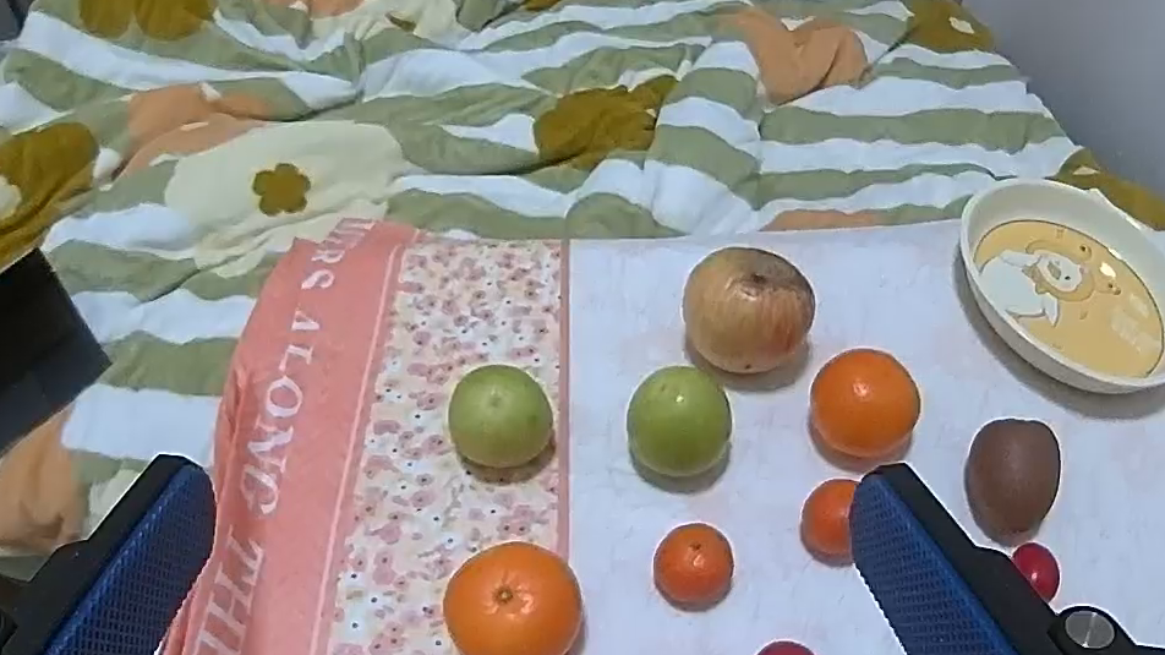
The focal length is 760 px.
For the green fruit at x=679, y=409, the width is five centimetres.
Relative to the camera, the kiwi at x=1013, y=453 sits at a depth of thirty-two centimetres.
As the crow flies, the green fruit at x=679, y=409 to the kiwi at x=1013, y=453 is eighteen centimetres.
